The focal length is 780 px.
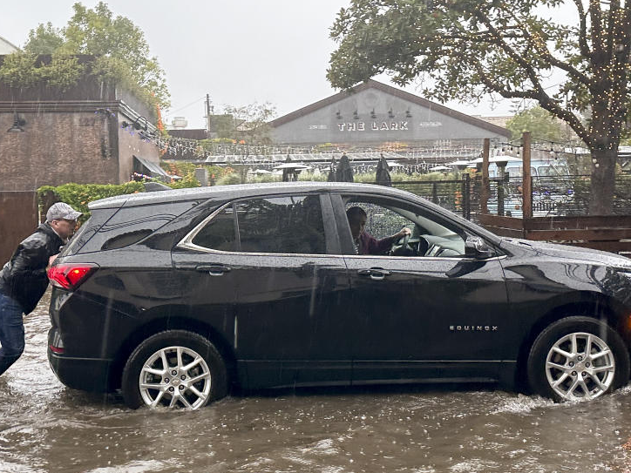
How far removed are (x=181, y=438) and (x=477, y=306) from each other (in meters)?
2.29

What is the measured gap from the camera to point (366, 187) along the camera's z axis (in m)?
6.01

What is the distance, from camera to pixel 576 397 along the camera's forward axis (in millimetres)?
5730

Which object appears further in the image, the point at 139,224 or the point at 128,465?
the point at 139,224

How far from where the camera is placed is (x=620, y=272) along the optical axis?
589 centimetres

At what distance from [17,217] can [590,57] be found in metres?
12.5

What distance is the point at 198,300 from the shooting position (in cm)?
548

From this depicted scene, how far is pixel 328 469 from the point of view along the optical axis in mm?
4456

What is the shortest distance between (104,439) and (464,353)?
2.58 metres

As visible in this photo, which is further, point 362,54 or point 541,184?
point 541,184

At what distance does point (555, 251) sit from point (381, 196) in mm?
1387

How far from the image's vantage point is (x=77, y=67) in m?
21.8

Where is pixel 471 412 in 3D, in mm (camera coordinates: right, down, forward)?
(1092, 1237, 5561)

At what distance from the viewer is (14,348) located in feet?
20.8

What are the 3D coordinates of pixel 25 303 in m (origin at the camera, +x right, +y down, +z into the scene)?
(-2.42, 0.56, 6.43)

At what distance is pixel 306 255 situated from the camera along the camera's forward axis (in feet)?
18.6

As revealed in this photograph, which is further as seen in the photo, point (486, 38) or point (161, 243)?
point (486, 38)

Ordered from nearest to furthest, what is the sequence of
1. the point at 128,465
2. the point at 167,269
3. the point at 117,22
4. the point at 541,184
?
1. the point at 128,465
2. the point at 167,269
3. the point at 541,184
4. the point at 117,22

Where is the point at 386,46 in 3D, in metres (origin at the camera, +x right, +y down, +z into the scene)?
(1.51, -4.04, 16.60)

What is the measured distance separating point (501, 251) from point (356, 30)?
11.7 m

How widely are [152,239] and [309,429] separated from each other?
1737 mm

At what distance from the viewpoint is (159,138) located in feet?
96.2

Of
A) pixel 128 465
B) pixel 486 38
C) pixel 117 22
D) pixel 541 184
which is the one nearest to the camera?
pixel 128 465
